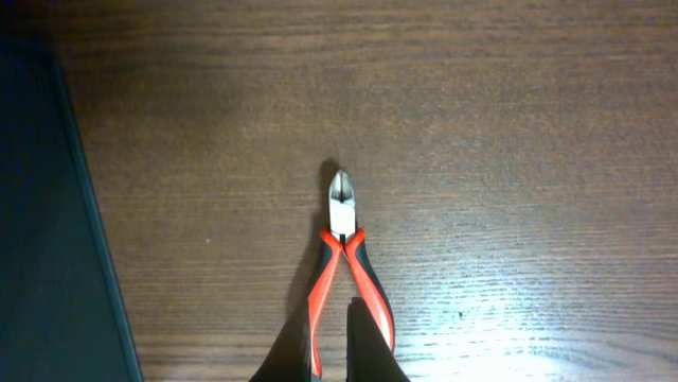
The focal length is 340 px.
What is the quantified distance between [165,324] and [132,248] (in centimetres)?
4.4

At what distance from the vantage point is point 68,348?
146mm

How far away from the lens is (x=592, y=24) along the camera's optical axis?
6.48 inches

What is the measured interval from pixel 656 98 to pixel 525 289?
11.6 centimetres

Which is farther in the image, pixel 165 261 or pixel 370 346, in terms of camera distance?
pixel 165 261

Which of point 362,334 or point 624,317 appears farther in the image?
point 624,317

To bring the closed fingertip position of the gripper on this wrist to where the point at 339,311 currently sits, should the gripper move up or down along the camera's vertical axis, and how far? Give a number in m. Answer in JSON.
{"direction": "down", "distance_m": 0.030}

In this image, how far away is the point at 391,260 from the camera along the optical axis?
17.9 centimetres

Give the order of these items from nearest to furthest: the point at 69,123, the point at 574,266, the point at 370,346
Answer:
the point at 370,346
the point at 69,123
the point at 574,266

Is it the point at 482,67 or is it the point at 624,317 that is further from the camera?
the point at 624,317

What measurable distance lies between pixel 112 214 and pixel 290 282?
0.10 m

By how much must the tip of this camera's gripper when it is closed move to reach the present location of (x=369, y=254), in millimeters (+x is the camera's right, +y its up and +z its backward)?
(17, 2, -83)

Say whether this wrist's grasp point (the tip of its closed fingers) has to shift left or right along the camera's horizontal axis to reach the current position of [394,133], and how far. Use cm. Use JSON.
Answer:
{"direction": "right", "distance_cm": 2.9}

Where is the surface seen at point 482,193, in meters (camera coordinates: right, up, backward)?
(0.075, -0.002, -0.175)

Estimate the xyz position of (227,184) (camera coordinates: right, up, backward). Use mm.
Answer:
(-54, 3, -170)

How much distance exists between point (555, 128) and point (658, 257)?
0.307 feet

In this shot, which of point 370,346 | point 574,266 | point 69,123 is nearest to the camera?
point 370,346

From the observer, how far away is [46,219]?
0.469 ft

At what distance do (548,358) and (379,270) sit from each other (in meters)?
0.11

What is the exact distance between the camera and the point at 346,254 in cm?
17.3

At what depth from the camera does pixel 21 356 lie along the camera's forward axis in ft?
0.41

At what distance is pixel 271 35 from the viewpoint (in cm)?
16.0

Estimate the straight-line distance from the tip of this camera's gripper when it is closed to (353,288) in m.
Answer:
0.09

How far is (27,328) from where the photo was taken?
128 mm

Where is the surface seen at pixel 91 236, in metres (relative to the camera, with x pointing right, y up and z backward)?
(-0.121, -0.023, -0.169)

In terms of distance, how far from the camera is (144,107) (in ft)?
0.53

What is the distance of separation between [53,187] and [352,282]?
145 millimetres
